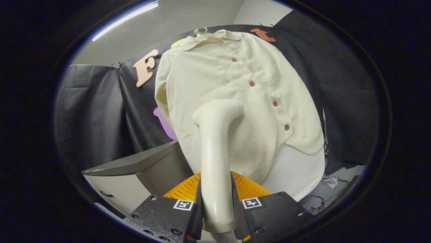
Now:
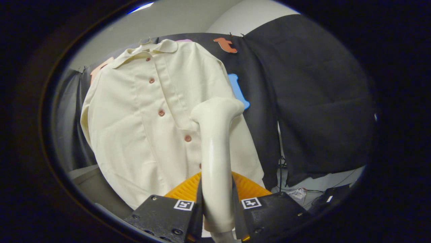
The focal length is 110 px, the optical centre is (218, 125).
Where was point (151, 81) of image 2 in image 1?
[233, 60]
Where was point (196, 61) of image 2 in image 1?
[261, 47]
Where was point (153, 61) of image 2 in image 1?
[226, 46]
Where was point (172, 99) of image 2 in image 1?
[257, 74]
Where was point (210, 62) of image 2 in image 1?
[272, 48]
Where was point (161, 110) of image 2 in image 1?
[251, 82]
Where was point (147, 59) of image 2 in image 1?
[220, 44]
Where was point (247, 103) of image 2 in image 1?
hidden
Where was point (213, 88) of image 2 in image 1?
[283, 69]
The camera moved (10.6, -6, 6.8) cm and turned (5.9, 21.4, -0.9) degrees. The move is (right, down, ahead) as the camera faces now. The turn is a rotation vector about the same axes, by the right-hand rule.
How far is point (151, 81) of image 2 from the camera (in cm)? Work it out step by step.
Same point in image 1: (233, 60)
Lens distortion: too large to triangulate
Depth ≈ 20.9 cm
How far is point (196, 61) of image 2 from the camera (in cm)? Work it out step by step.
Same point in image 1: (261, 47)
Lens distortion: too large to triangulate
Depth ≈ 26.5 cm
